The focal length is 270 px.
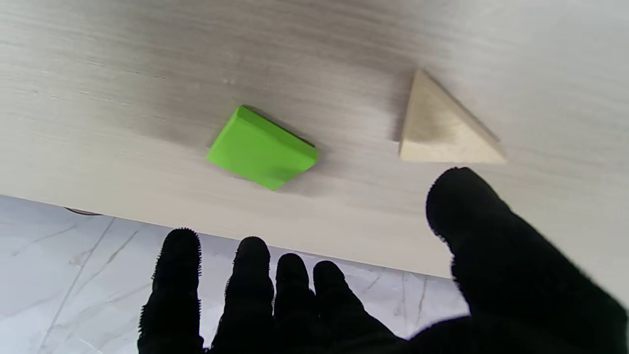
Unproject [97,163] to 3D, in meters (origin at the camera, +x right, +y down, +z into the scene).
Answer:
(-0.158, -0.013, 0.201)

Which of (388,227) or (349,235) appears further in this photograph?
(349,235)

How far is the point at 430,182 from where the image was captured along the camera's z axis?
6.50 inches

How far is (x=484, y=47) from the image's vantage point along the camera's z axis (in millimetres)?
88

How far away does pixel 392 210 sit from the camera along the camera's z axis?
0.206 metres

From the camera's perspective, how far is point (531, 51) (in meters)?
0.087

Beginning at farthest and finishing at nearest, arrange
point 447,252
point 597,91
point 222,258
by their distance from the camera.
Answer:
point 222,258
point 447,252
point 597,91

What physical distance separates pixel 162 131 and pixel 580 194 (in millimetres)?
247

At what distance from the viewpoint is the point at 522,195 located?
0.538ft

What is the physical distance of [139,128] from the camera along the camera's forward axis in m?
0.153

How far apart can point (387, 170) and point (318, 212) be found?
0.085 m

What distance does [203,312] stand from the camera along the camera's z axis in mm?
338

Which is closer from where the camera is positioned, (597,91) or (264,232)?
(597,91)

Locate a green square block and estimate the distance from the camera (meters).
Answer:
(262, 147), 0.139 meters

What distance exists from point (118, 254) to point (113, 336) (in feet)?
0.307

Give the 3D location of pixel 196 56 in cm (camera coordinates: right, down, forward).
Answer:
(-4.3, -4.9, 10.5)

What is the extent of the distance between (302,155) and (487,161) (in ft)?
0.287

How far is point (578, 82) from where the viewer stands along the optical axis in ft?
0.307
